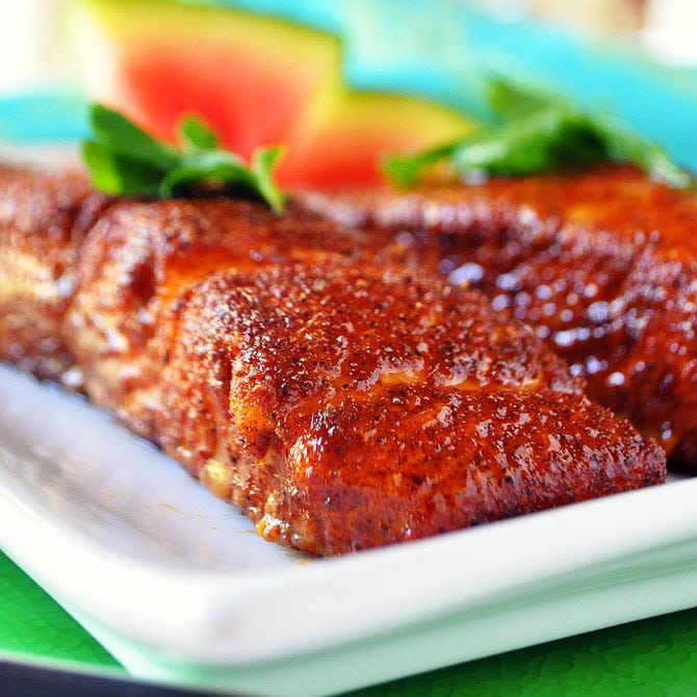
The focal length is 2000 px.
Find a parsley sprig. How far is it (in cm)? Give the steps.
Location: (539, 143)
Opposite edges: (385, 161), (685, 172)
Span in the image = sqrt((685 - 385)^2 + (172 - 161)^2) = 300 px
True span ≈ 6.5 cm
Distance from the camera = focal length * true span / span in the image = 2000 * 6.5 / 300 = 43.3 cm
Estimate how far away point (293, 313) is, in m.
0.33
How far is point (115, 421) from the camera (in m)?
0.37
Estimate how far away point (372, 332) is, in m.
0.33
